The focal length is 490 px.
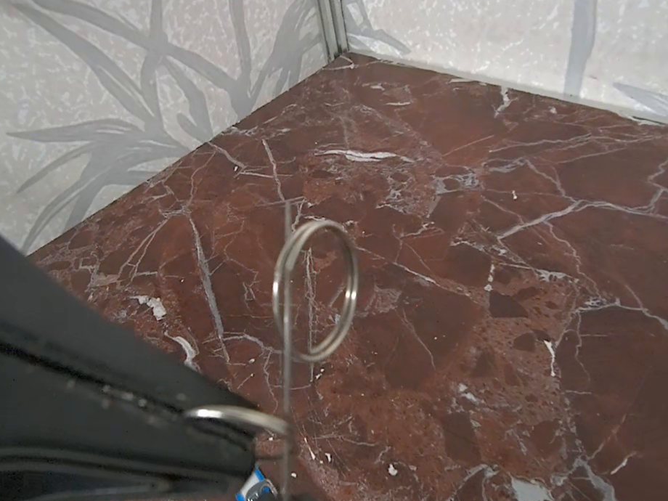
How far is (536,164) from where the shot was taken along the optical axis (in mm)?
504

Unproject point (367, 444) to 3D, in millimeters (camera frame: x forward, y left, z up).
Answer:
(336, -20, -121)

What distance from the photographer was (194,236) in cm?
53.0

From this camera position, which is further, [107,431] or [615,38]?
[615,38]

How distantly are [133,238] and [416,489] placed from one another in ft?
1.31

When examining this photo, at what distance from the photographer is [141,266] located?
0.51 meters

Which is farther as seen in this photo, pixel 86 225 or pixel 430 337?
pixel 86 225

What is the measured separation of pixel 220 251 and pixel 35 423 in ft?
1.48

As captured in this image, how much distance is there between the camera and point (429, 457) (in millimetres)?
324

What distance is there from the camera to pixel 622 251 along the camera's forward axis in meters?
0.41

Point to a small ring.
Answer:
[237,417]

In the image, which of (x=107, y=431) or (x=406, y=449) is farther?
(x=406, y=449)

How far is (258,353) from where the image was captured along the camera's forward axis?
0.40 meters

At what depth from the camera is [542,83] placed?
626 millimetres

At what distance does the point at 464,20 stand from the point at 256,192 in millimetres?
349

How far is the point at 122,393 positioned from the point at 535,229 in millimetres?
425

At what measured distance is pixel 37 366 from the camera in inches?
2.55

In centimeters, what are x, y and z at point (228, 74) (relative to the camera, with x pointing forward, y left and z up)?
(74.4, 16.8, 25.7)
